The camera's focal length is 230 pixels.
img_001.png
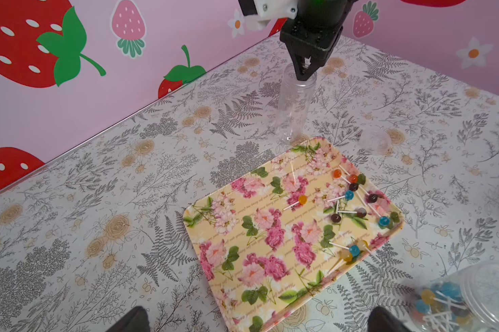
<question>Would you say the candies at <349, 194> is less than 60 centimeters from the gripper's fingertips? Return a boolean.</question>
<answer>True</answer>
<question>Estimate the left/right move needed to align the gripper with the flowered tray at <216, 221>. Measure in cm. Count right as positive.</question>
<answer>-7.1</answer>
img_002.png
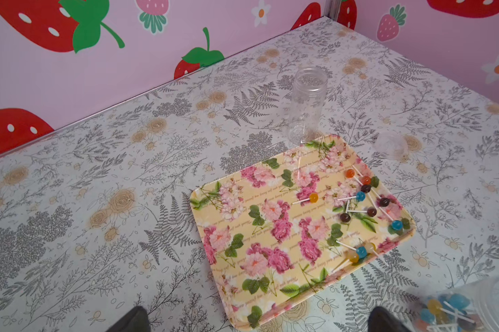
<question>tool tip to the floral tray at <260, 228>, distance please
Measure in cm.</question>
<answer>24.7</answer>
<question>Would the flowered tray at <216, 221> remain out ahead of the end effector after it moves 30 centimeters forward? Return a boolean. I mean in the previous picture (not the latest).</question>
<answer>False</answer>
